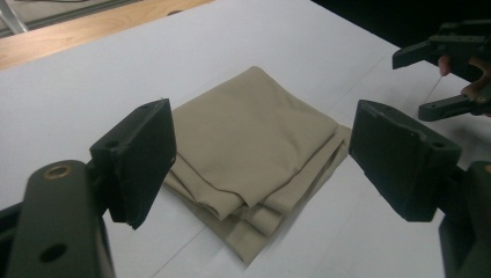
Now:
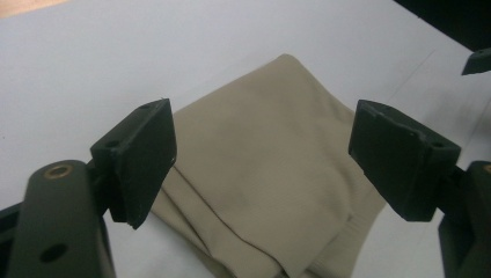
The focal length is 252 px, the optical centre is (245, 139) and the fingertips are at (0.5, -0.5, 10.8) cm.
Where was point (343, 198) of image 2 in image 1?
[292, 159]
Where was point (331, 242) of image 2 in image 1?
[281, 187]
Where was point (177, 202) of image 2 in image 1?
[175, 172]
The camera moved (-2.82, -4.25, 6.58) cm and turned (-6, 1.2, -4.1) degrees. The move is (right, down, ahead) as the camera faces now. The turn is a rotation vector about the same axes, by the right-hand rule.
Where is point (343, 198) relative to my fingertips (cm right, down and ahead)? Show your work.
In image 1: (292, 159)
Lens distortion: small
Corrected for the turn = (292, 159) rotated by (6, -1.2, 4.1) degrees = (286, 136)
Parallax in y = 136 - 198 = -62 px
Pixels from centre = 136 - 139 = -3 px
Depth = (focal length * move down - pixels from centre * move ahead) / parallax = (252 * (-4.25) - (-3) * 6.58) / (-62) = (-1071 - (-19.74)) / (-62) = -1051.26 / (-62) = 17.0 cm
Right of the camera = (x - centre x) * depth / focal length = (343 - 245) * 17.0 / 252 = 6.6 cm
Down from the camera = (y - centre y) * depth / focal length = (198 - 139) * 17.0 / 252 = 4.0 cm
Offset = (right, down, depth) - fingertips = (6.6, 4.0, 17.0) - (0.5, -0.5, 10.8) = (6.1, 4.5, 6.2) cm
Would closing now pinch that exact spot? no
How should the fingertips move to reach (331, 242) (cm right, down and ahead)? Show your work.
In image 1: (281, 187)
Lens distortion: small
Corrected for the turn = (281, 187) rotated by (6, -1.2, 4.1) degrees = (273, 162)
Parallax in y = 162 - 242 = -80 px
Pixels from centre = 162 - 139 = 23 px
Depth = (focal length * move down - pixels from centre * move ahead) / parallax = (252 * (-4.25) - 23 * 6.58) / (-80) = (-1071 - 151.34) / (-80) = -1222.34 / (-80) = 15.3 cm
Right of the camera = (x - centre x) * depth / focal length = (331 - 245) * 15.3 / 252 = 5.2 cm
Down from the camera = (y - centre y) * depth / focal length = (242 - 139) * 15.3 / 252 = 6.3 cm
Offset = (right, down, depth) - fingertips = (5.2, 6.3, 15.3) - (0.5, -0.5, 10.8) = (4.7, 6.8, 4.5) cm
Would closing now pinch that exact spot? no
